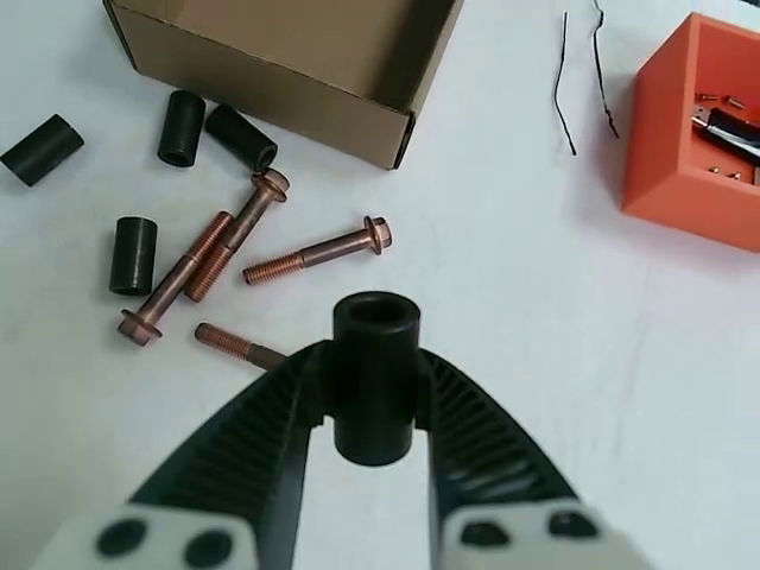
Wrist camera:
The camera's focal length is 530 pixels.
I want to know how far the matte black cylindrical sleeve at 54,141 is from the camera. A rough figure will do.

25 cm

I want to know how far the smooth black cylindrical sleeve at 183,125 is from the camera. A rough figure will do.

27 cm

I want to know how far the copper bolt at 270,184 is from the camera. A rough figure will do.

26 cm

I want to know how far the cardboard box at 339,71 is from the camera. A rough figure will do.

30 cm

